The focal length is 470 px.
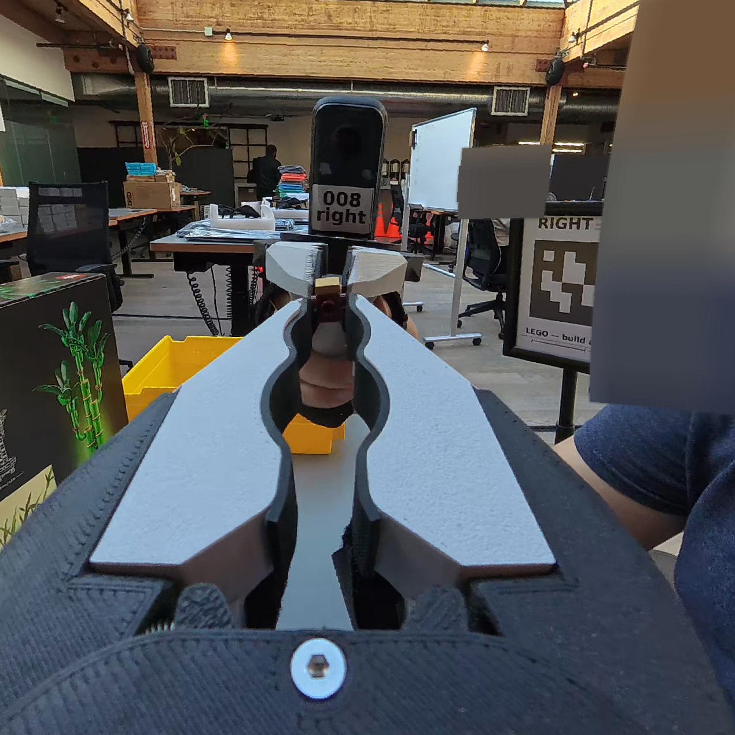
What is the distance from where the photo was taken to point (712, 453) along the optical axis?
33.9 centimetres

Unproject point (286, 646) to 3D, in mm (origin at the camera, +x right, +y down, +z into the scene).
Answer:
(-9, 31, 53)

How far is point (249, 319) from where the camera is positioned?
1.929 m

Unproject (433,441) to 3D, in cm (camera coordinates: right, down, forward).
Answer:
(1.1, 1.3, 8.5)

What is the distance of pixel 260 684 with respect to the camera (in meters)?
0.050

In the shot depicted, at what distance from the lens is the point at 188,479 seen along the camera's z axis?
0.248ft

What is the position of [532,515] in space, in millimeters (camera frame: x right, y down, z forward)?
(24, 22, 74)

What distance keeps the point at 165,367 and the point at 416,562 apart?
751 millimetres

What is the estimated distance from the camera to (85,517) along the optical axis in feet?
0.226

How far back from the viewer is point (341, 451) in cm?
65.6

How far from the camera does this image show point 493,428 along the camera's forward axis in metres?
0.089

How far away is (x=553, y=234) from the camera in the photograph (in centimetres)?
86.6

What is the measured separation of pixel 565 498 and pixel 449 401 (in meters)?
0.027

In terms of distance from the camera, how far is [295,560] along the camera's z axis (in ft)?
1.536
